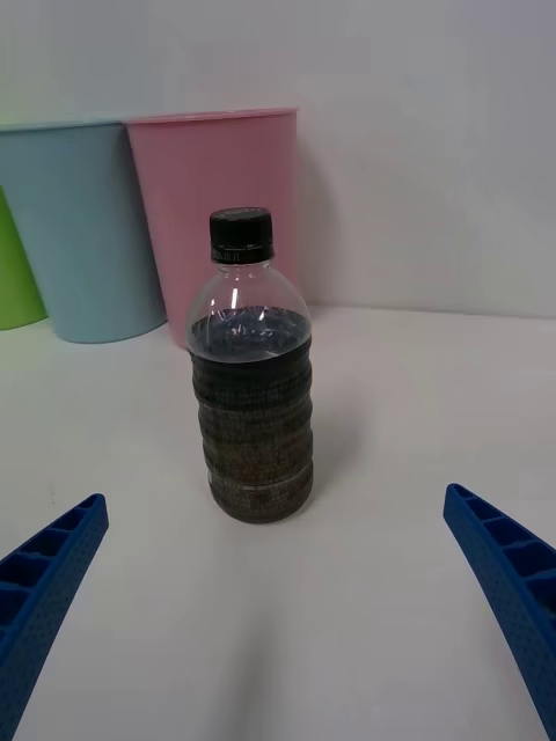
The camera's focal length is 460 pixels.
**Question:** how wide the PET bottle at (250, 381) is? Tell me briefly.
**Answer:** Just about 0.064 m.

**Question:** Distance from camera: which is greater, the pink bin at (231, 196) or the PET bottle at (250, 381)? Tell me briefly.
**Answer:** My answer is the pink bin.

